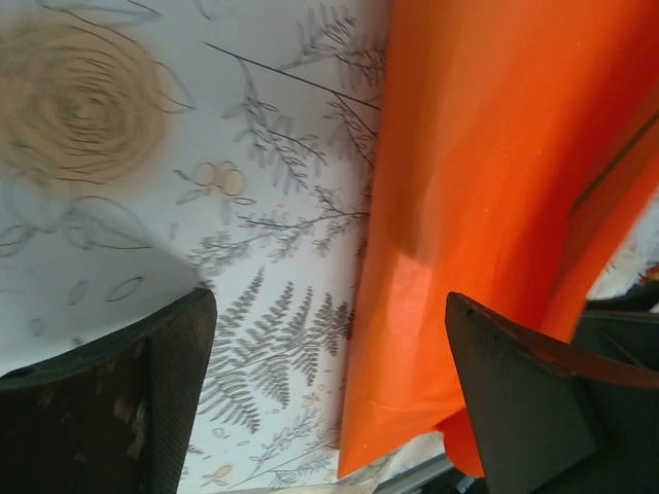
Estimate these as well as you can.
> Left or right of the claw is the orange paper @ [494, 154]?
right
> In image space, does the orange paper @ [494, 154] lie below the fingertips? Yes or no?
no
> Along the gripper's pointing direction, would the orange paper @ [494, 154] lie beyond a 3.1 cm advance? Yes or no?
yes
